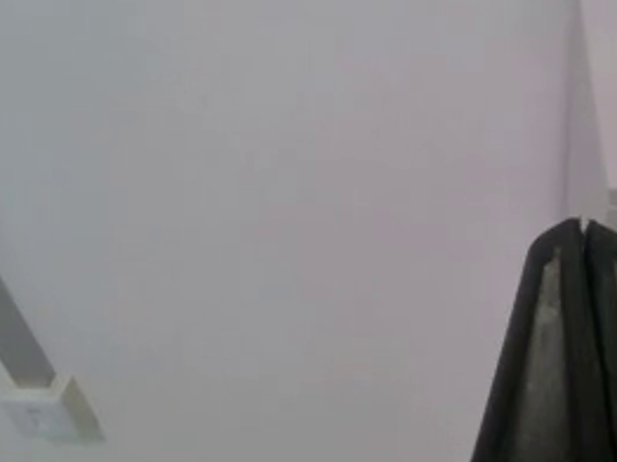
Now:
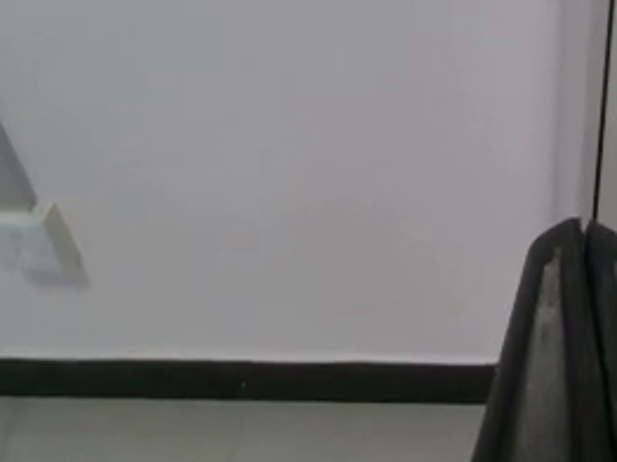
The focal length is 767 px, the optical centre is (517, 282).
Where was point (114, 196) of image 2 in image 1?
[128, 373]
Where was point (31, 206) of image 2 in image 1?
[49, 381]
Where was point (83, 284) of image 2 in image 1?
[98, 441]
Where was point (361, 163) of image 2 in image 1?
[367, 346]
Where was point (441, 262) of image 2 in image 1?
[444, 422]
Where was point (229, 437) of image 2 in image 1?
out of view
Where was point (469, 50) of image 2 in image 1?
[472, 258]
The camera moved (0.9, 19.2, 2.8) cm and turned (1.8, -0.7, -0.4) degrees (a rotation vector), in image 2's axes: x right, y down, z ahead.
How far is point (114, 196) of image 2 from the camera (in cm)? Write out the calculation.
Same point in image 1: (128, 373)
Lens distortion: small
Corrected for the turn = (128, 373) rotated by (-1.8, 0.7, 0.4) degrees = (137, 394)
Shift in y = 394 - 196 = 198 px
Pixels from centre = 394 - 282 = 112 px
Depth = (focal length × move down - pixels from centre × move ahead) / shift = (767 × 19.2 - 112 × 2.8) / 198 = (14726.4 - 313.6) / 198 = 14412.8 / 198 = 72.8 cm
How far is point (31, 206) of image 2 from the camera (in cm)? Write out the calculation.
Same point in image 1: (49, 381)
Lens distortion: small
Corrected for the turn = (49, 381) rotated by (-1.8, 0.7, 0.4) degrees = (59, 402)
Shift in y = 402 - 206 = 196 px
Pixels from centre = 402 - 282 = 120 px
Depth = (focal length × move down - pixels from centre × move ahead) / shift = (767 × 19.2 - 120 × 2.8) / 196 = (14726.4 - 336) / 196 = 14390.4 / 196 = 73.4 cm
